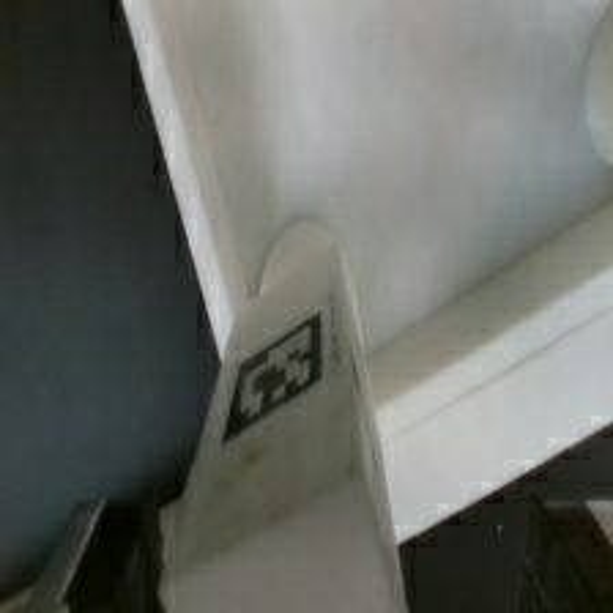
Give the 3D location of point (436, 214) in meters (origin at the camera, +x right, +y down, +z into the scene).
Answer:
(0.043, -0.017, 0.148)

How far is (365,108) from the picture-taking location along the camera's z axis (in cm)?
14.2

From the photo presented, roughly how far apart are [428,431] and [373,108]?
0.200 ft

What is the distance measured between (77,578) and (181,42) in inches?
3.91

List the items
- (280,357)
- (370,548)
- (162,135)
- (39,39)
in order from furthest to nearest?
1. (39,39)
2. (162,135)
3. (280,357)
4. (370,548)

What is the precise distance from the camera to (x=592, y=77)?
0.138 m

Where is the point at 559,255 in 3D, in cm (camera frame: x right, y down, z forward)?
(8.2, -0.8, 14.2)

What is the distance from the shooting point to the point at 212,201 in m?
0.132

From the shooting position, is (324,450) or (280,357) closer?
(324,450)

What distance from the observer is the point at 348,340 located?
85 mm

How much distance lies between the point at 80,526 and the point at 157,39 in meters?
0.073

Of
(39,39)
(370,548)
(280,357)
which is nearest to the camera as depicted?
(370,548)

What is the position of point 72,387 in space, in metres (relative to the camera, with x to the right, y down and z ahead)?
(-0.088, 0.018, 0.161)

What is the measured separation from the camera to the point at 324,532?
0.198ft

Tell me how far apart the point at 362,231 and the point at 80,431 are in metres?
0.114

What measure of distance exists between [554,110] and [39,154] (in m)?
0.172

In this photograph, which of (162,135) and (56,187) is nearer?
(162,135)

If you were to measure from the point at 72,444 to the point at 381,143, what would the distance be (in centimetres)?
13.1

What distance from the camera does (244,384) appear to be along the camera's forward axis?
0.299 ft

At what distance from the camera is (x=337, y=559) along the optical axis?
0.201 ft

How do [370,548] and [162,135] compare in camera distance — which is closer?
[370,548]

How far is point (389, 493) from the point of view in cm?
13.7

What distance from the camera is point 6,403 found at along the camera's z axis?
0.162 m
